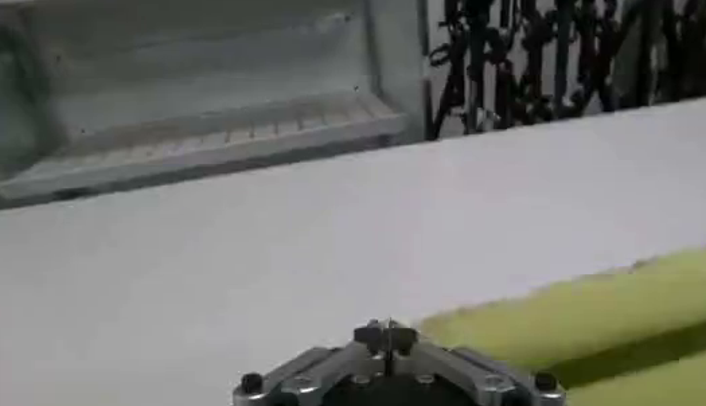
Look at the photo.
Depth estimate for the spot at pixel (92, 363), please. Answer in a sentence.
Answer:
In this image, the depth of the spot at pixel (92, 363) is roughly 28.1 centimeters.
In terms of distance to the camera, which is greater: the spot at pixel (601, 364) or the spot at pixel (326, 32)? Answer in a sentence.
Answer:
Between the spot at pixel (601, 364) and the spot at pixel (326, 32), the object deeper in the scene is the spot at pixel (326, 32).
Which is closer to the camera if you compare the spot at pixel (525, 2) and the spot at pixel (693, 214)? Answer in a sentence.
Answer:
In the depth comparison of the spot at pixel (525, 2) and the spot at pixel (693, 214), the closer one is the spot at pixel (693, 214).
